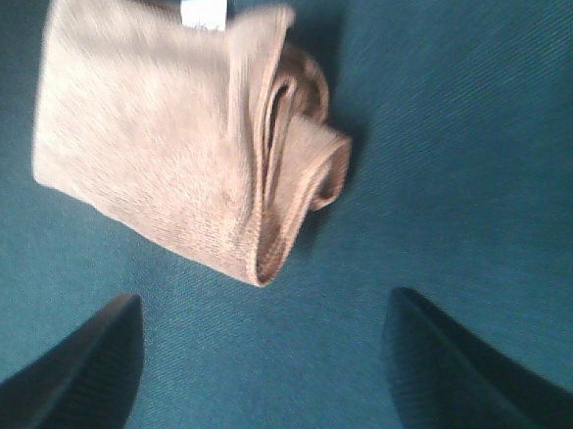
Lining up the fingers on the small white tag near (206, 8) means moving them two centimetres left and seven centimetres up.
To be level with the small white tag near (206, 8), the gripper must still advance eighteen centimetres.
